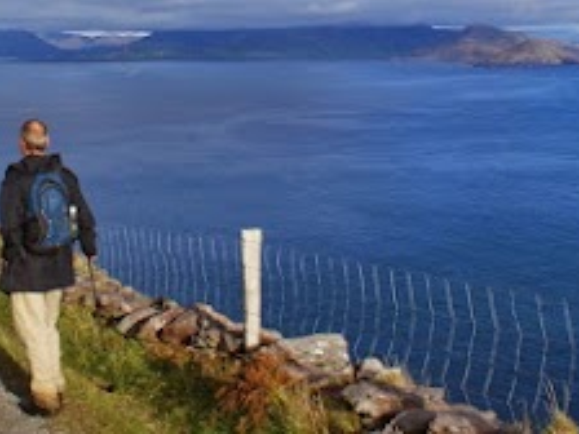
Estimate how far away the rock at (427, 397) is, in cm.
1053.1
